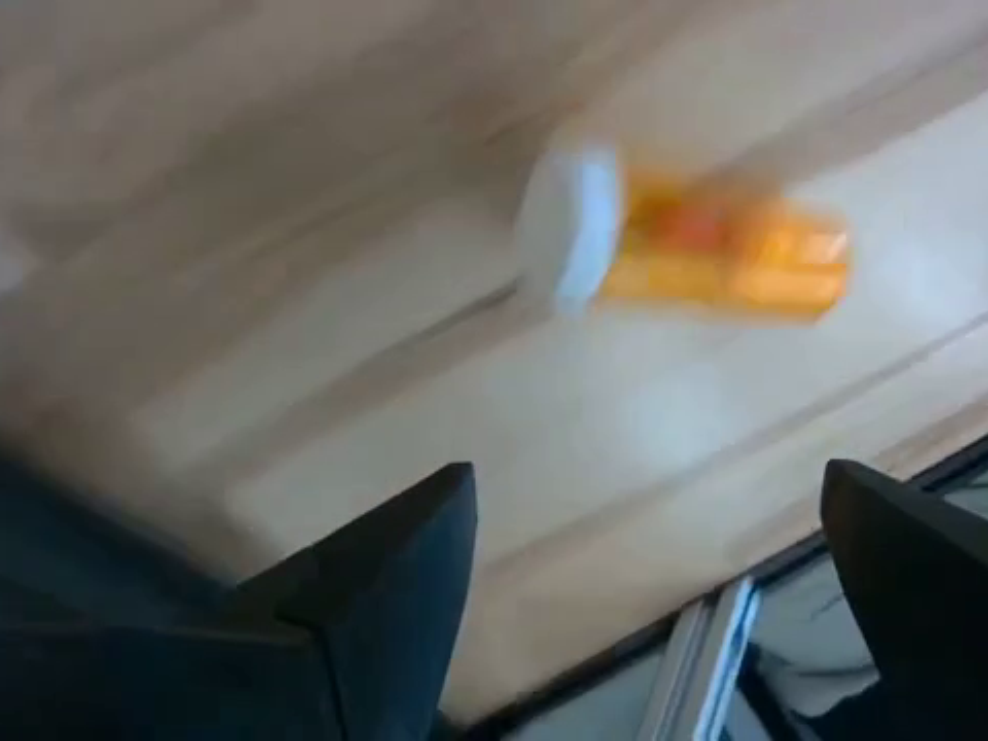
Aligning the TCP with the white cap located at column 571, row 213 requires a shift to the left.
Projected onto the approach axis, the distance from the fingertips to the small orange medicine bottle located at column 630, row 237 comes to 2 cm.
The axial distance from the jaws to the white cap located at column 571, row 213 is 2 cm.
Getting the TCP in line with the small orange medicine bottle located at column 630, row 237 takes 0 cm to the left and 4 cm up.
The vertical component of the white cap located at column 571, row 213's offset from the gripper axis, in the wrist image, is 4 cm up.
